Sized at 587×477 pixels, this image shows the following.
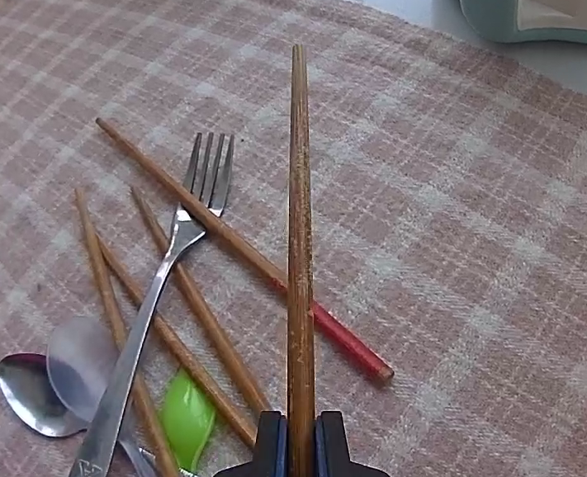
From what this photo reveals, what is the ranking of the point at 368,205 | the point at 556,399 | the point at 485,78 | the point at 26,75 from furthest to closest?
1. the point at 26,75
2. the point at 485,78
3. the point at 368,205
4. the point at 556,399

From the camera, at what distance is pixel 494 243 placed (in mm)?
206

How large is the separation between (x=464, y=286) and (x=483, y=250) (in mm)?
19

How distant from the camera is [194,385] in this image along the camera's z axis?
0.197 metres

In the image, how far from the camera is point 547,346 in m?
0.180

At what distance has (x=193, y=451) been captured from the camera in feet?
0.597

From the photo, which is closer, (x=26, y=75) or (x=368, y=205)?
(x=368, y=205)

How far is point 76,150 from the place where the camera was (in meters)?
0.284

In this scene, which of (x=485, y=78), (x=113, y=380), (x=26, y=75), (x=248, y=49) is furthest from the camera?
(x=26, y=75)

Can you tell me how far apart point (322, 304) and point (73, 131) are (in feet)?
0.649

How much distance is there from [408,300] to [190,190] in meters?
0.117

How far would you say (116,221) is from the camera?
0.250 metres

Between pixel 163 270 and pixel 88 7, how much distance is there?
28.7 cm

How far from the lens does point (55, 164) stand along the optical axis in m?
0.282

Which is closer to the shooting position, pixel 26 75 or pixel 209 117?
pixel 209 117

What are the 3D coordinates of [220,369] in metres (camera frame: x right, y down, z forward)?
(-0.030, 0.053, 0.202)

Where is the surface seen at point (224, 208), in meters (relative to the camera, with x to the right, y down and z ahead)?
(-0.033, -0.014, 0.239)

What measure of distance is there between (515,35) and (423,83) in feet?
0.196

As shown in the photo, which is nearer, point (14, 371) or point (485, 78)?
point (14, 371)

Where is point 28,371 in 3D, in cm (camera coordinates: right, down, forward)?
(-12.1, 5.7, 20.2)

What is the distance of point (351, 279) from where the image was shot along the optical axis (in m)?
0.210

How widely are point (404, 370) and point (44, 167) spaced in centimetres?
23.8

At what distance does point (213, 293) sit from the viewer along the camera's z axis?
219 millimetres
